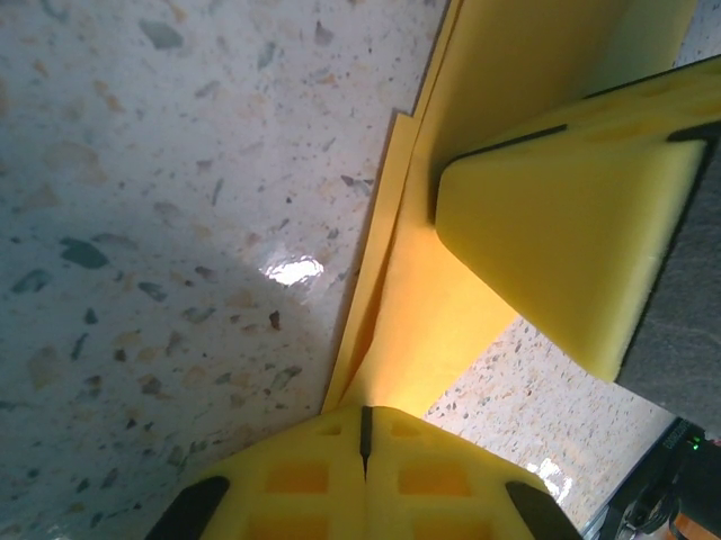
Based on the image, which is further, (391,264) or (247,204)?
(391,264)

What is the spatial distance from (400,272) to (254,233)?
0.032 m

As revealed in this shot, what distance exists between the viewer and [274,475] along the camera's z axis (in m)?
0.068

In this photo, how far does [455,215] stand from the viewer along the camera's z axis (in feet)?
0.256

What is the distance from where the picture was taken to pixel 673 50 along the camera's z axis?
0.126 m

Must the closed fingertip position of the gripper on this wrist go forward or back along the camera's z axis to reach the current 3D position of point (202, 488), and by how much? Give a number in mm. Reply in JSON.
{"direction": "back", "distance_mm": 33}

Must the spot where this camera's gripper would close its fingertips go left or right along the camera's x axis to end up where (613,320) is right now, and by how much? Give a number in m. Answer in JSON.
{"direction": "right", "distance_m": 0.033}

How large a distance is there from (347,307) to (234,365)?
0.022 m

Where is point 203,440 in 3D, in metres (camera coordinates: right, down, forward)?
(-0.026, 0.028, 0.071)

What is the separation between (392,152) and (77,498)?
70 mm

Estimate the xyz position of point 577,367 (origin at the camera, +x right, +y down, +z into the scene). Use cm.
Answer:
(8.4, 3.8, 16.8)

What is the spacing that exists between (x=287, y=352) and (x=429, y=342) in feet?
0.122

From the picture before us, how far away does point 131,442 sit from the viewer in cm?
6.3

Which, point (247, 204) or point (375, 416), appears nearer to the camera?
point (247, 204)

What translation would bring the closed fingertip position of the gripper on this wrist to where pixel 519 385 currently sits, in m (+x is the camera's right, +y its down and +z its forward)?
(0.050, 0.003, 0.048)

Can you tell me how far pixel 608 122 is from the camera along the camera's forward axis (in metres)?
0.068

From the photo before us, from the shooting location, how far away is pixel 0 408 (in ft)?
0.168

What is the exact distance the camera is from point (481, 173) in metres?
0.071

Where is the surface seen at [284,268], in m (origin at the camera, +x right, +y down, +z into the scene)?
(-0.012, 0.000, 0.069)

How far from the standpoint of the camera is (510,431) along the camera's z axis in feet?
0.491

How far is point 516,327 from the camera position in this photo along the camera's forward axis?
0.126 meters

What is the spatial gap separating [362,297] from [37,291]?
49mm

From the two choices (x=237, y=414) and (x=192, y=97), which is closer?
(x=192, y=97)

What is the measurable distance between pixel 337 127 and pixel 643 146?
0.041 meters

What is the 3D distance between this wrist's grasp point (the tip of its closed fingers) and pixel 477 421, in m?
0.051
